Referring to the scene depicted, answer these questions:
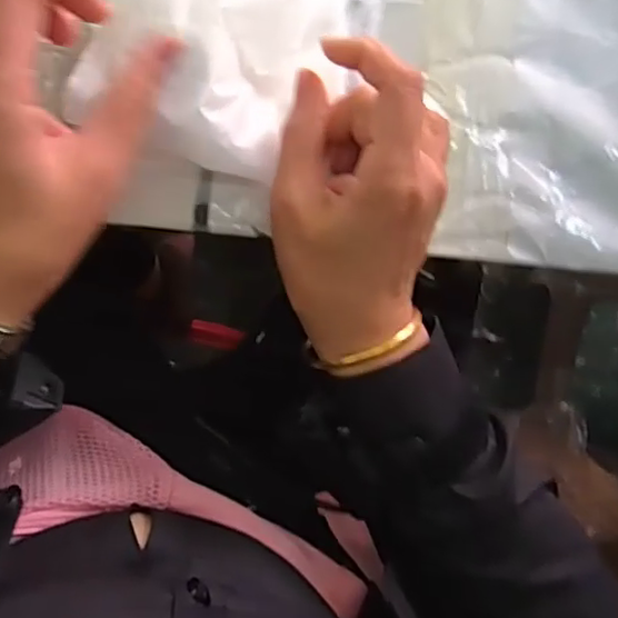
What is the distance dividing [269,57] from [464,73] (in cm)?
10.9

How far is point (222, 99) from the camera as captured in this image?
12.14 inches

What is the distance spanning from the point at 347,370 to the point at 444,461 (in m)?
0.061

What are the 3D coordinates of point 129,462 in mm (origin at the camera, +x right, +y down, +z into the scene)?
(-103, 83, 393)

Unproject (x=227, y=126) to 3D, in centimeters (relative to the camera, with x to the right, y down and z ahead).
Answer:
(-4.0, -8.9, 31.3)

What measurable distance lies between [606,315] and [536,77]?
91.1 centimetres

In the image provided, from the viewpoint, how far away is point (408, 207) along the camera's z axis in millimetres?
289

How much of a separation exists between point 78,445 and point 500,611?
23.4 centimetres

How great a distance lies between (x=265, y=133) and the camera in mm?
326

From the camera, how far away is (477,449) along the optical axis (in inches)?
13.70

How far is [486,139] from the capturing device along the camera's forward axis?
365 mm

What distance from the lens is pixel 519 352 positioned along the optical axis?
1.101m

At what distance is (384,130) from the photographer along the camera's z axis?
286 millimetres

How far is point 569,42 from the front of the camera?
0.367 meters

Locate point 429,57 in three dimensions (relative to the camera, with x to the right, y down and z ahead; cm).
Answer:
(6.5, -13.8, 35.8)

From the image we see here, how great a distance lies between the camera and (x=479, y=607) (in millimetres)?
349
